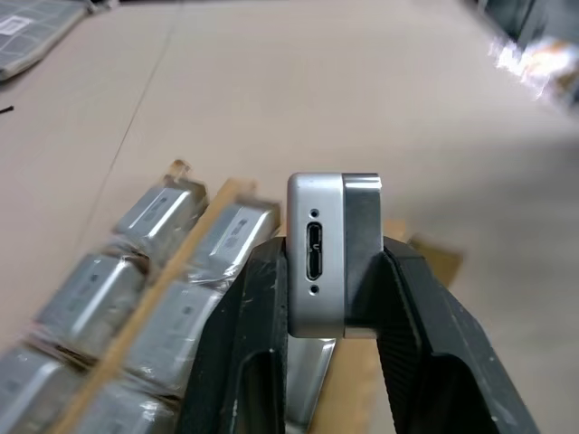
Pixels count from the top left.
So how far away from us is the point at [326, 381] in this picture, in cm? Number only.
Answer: 13.3
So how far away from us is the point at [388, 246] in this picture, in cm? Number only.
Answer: 8.5
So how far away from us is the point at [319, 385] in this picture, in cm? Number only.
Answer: 12.7
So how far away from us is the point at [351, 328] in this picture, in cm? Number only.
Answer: 8.1
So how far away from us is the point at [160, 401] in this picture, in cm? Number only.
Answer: 12.4
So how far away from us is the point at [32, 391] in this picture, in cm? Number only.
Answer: 12.8
